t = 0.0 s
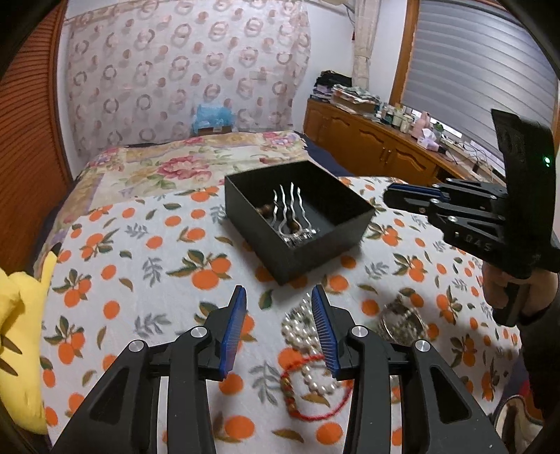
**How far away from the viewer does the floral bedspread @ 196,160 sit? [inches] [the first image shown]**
~38.9 in

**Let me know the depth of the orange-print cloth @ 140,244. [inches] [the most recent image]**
~8.4 in

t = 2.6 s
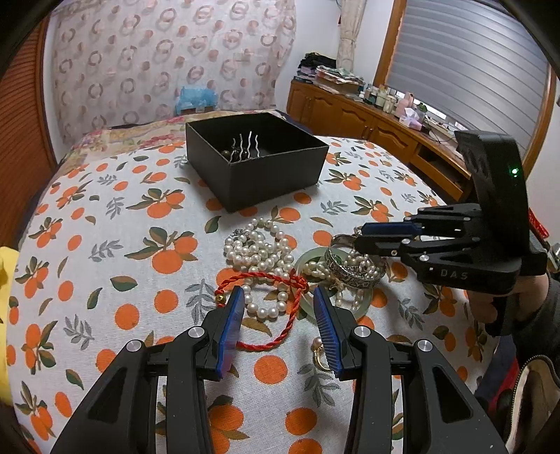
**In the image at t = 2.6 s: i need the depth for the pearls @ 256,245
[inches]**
~6.8 in

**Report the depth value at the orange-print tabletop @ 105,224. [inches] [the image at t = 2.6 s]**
~6.6 in

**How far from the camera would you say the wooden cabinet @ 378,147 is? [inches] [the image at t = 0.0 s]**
~53.5 in

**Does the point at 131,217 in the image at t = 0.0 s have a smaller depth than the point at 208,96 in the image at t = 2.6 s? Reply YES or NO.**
YES

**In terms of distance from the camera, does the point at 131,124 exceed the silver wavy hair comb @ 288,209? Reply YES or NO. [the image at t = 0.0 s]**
YES

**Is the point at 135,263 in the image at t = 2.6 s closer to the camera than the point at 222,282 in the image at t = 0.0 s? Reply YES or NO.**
YES

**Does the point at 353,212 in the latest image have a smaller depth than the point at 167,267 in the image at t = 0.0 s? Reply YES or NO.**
NO

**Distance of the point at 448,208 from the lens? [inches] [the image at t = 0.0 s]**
~4.8 in

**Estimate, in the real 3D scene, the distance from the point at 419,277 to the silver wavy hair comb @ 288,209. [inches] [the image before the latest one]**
~7.7 in

